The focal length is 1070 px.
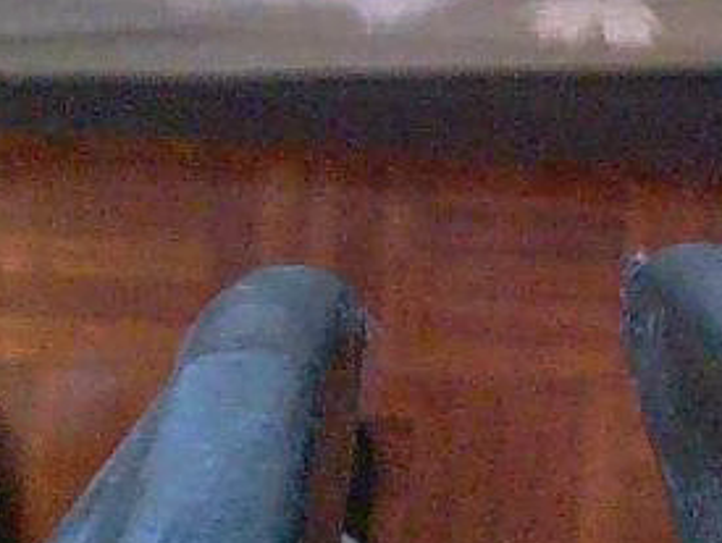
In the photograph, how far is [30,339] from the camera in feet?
2.314

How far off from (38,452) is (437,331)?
0.870 feet

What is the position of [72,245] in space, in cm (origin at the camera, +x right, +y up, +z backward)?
(-18.2, 1.7, -70.2)

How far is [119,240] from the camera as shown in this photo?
27.57 inches

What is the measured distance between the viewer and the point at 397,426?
689 mm

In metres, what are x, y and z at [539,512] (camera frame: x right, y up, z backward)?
(0.116, -0.157, -0.682)

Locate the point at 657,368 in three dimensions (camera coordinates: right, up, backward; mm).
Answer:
(27, -9, -94)

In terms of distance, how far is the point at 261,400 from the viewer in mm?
70

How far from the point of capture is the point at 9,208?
705 mm

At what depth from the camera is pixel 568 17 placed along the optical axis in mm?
346

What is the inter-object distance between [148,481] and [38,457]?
2.233 ft

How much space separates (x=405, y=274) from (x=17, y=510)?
0.287 metres

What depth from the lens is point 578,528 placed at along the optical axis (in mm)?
680

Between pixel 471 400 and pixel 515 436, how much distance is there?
0.037 meters

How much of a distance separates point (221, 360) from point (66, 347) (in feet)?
2.151

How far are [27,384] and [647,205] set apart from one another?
0.414 meters

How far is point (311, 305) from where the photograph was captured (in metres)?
0.086

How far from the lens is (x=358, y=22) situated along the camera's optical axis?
0.355m
